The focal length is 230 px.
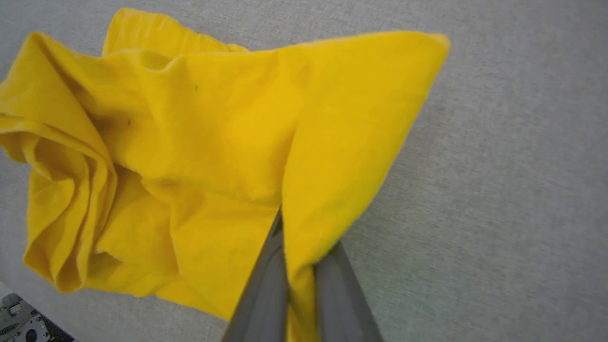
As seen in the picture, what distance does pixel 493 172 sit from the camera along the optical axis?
13.1 cm

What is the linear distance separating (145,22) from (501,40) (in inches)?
9.50

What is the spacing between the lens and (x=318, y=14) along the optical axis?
6.76 inches

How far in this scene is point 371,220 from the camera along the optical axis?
5.22 inches

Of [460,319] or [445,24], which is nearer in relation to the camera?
[460,319]

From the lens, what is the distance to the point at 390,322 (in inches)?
4.85

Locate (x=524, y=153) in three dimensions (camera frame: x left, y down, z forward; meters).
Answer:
(-0.129, -0.010, 0.132)

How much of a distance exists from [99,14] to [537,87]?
338 millimetres

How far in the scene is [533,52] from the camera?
0.150 metres

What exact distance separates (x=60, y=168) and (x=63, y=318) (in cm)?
11.8

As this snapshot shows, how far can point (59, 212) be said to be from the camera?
0.125 m

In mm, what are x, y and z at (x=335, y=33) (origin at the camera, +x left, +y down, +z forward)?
(-23, -98, 165)

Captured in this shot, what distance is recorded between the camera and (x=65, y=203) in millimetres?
125

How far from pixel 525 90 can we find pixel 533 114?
18 mm

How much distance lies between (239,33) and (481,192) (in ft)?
0.626

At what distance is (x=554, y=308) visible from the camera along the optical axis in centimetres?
11.4

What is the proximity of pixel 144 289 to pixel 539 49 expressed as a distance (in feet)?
0.987

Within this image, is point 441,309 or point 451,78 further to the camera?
point 451,78

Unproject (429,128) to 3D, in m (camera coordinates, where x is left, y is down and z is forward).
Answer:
(-0.076, -0.025, 0.140)

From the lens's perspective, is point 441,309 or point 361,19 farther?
point 361,19

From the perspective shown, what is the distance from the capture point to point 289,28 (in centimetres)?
17.0
